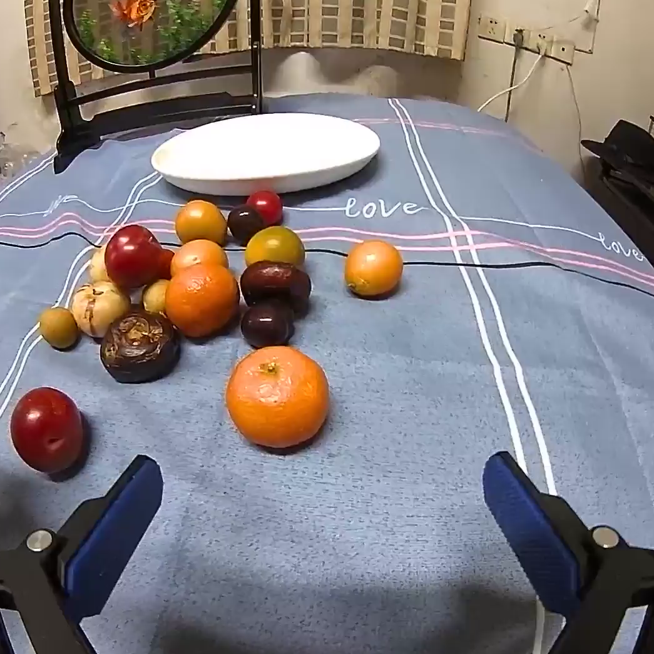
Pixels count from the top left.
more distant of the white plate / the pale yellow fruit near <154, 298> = the white plate
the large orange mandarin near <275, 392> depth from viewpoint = 6.1 inches
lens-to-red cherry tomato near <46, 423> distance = 5.5 inches
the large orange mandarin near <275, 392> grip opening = 1.7 inches
